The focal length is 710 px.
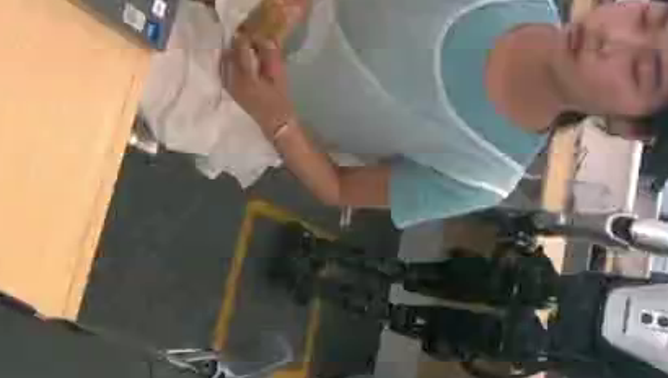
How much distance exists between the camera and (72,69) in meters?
0.607

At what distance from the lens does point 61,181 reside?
1.987ft

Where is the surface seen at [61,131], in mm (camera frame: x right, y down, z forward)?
(-225, -48, 601)

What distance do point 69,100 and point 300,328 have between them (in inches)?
79.73

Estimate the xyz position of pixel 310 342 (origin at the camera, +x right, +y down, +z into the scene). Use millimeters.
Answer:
(-84, 574, 2618)

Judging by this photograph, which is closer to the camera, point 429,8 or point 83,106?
point 83,106

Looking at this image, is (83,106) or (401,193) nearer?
(83,106)

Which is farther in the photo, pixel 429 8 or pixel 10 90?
pixel 429 8

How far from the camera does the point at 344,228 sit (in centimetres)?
275.8

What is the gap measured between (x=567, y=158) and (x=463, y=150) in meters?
1.919

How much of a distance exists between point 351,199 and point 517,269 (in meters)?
1.085

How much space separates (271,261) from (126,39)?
1722 millimetres

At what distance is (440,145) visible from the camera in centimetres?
100.1

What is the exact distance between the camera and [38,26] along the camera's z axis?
0.575 m

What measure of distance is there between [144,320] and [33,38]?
137.6 centimetres

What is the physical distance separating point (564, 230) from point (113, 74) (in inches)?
66.75

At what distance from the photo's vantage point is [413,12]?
972mm

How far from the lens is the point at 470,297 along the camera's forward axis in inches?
83.48

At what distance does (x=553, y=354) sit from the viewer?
187.9cm

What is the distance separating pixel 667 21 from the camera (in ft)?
2.663

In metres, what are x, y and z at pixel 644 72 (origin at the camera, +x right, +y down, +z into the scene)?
(0.370, -0.139, 0.820)
